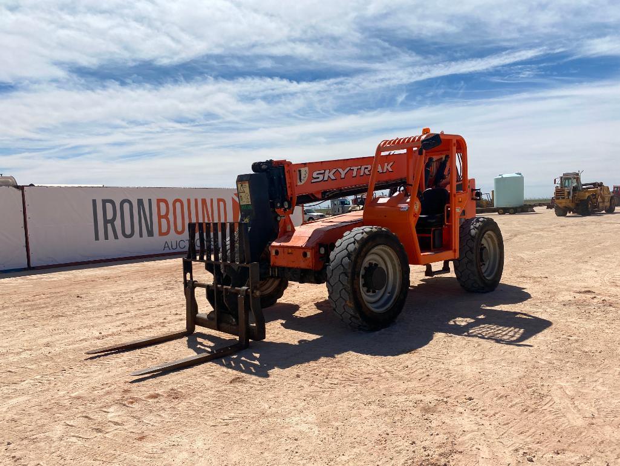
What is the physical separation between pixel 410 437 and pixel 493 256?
5868 mm

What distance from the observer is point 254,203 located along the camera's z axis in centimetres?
711

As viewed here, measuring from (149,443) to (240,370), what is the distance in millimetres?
1515

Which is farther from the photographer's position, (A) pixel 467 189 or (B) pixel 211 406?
(A) pixel 467 189

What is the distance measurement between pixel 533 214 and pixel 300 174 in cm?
3217

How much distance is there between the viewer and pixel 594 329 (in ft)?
19.6

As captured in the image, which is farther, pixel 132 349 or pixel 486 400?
pixel 132 349

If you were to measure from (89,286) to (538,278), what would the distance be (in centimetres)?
947

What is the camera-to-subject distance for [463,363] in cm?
496

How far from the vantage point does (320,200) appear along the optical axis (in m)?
7.67

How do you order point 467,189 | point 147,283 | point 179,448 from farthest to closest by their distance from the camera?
point 147,283, point 467,189, point 179,448

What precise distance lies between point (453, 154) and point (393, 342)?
138 inches

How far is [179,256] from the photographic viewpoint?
17344mm

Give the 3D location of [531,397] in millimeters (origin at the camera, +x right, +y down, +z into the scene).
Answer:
(1862, 1378, 4117)

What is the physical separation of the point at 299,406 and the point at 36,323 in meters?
5.12

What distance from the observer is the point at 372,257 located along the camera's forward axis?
638cm

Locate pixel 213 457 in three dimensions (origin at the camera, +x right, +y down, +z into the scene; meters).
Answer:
(-0.66, 1.53, 3.33)

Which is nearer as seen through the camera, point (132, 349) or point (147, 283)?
point (132, 349)

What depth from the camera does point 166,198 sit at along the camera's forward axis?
17.4 meters

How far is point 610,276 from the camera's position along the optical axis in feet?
31.6

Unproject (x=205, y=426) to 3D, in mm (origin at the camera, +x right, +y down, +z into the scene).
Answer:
(-808, 1490, 3781)

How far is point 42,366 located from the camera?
210 inches

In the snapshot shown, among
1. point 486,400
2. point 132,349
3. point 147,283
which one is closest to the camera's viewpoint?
point 486,400
